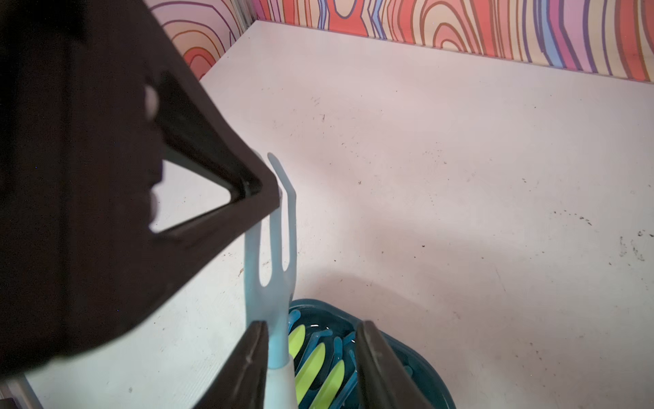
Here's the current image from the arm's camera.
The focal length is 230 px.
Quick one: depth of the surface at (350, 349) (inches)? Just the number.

8.6

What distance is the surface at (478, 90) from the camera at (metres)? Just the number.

0.363

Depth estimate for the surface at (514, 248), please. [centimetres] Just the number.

25.8

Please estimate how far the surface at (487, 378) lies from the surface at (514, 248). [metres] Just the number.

0.131

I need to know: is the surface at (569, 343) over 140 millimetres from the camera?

Yes

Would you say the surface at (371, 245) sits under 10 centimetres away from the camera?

No

